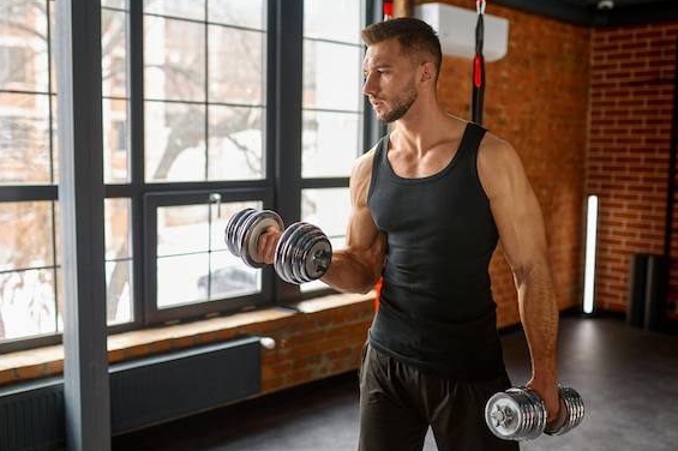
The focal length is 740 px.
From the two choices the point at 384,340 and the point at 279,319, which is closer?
the point at 384,340

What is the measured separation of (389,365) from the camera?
76.0 inches

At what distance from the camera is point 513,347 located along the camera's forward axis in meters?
5.16

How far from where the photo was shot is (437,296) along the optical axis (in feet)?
6.06

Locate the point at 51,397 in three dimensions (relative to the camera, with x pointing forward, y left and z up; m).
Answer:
(2.97, 1.16, -0.69)

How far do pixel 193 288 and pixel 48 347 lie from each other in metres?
0.77

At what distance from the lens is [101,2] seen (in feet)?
9.85

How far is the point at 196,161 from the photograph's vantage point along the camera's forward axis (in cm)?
367

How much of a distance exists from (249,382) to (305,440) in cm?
43

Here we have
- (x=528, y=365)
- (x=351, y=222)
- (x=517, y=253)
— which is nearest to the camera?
(x=517, y=253)

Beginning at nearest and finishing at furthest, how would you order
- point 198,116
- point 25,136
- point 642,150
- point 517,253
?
point 517,253 → point 25,136 → point 198,116 → point 642,150

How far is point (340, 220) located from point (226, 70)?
1152 mm

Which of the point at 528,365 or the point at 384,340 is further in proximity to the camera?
the point at 528,365

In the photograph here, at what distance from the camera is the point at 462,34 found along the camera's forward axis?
4385 mm

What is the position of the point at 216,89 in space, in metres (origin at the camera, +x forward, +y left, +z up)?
(3.71, 0.61, 0.68)

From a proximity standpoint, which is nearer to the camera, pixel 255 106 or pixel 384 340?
pixel 384 340

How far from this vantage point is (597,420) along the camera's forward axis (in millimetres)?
3829

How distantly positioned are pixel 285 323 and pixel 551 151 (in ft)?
9.49

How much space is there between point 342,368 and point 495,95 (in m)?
2.19

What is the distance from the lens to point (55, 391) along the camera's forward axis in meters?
2.98

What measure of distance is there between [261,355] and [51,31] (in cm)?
180

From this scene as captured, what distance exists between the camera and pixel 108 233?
338 cm

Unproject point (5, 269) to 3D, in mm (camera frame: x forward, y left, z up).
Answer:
(3066, 1386, -182)
